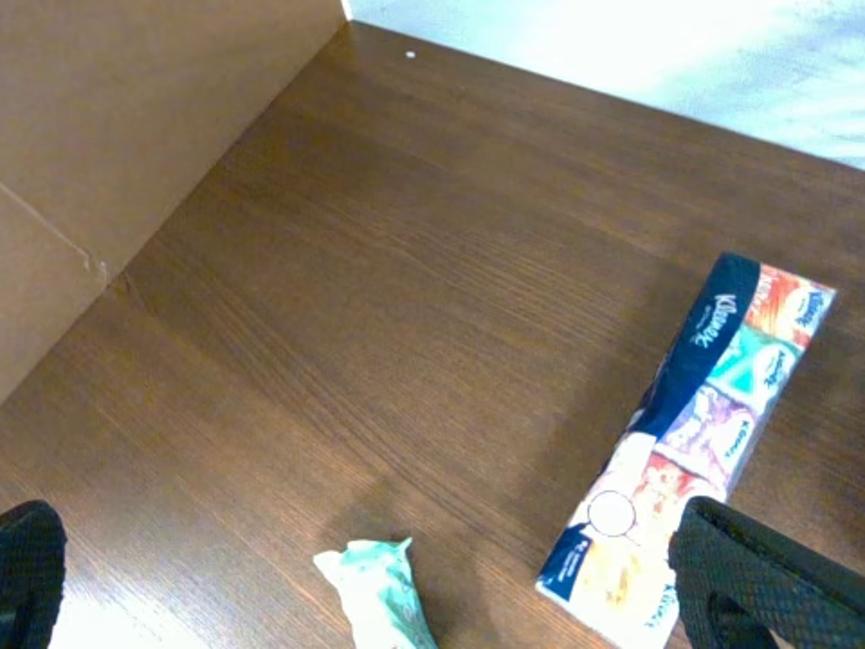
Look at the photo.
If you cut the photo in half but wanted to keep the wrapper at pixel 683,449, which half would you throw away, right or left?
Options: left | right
left
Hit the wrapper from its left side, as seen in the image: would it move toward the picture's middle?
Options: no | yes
no
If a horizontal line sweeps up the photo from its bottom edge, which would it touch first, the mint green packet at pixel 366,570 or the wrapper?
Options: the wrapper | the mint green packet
the mint green packet
